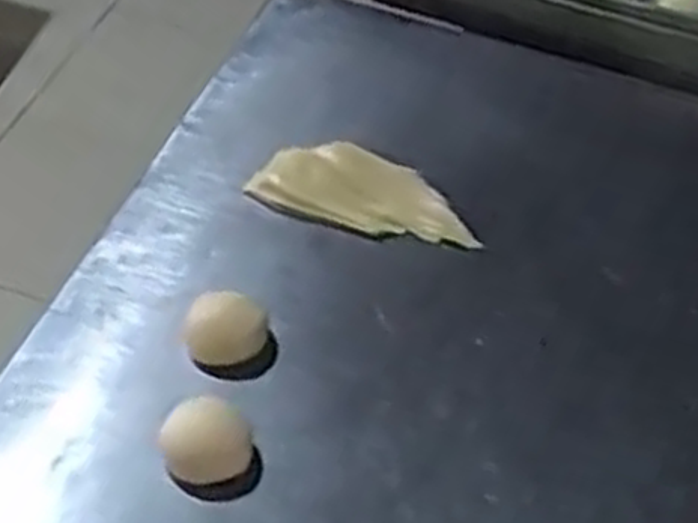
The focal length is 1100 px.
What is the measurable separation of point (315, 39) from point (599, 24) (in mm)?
224

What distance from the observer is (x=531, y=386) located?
0.68 meters

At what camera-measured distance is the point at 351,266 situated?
0.73 metres

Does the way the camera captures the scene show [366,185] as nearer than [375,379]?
No

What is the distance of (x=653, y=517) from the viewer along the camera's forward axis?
642 mm

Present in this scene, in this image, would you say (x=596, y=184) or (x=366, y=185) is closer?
(x=366, y=185)

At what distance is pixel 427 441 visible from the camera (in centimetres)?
64.9

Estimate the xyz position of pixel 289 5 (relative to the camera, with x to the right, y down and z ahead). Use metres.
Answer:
(-0.049, -0.209, 0.905)

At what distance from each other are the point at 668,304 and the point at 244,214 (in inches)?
11.82

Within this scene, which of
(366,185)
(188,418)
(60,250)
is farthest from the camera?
(60,250)

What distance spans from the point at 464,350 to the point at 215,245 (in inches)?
6.88

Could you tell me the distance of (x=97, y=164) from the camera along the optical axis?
1.86m

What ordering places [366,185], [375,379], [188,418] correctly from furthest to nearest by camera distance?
1. [366,185]
2. [375,379]
3. [188,418]

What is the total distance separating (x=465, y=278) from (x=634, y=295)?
0.406ft

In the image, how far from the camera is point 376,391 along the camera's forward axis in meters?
0.67

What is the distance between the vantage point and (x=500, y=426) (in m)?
0.66

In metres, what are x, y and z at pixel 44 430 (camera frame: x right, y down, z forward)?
(-0.174, 0.097, 0.617)

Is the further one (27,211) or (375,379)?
(27,211)

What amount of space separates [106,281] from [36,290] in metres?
1.10

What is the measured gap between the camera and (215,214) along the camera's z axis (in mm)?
743

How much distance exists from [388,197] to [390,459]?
7.71 inches

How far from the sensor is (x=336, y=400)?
0.66m

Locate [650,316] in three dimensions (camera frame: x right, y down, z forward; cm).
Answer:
(20.2, 3.7, 75.4)
